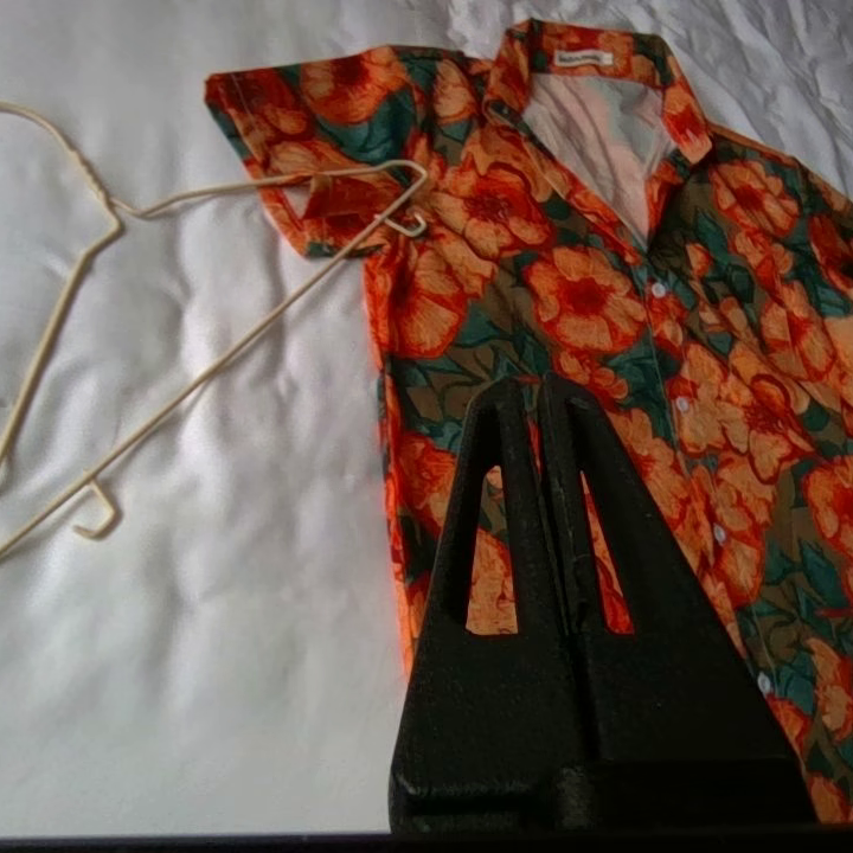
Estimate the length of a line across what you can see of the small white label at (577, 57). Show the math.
Physical size ≈ 5.9 cm
Endpoints: (554, 58), (614, 56)
Size in pixels = √((614 - 554)² + (58 - 56)²) = 60 px
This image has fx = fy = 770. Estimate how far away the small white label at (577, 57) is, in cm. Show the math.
Depth = focal length · physical size / size in pixels = 770 · 5.9 / 60 = 75.7 cm
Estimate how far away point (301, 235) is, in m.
0.525
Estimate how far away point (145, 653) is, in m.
0.378
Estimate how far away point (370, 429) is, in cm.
48.0
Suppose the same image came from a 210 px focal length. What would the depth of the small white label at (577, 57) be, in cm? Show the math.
Depth = focal length · physical size / size in pixels = 210 · 5.9 / 60 = 20.6 cm
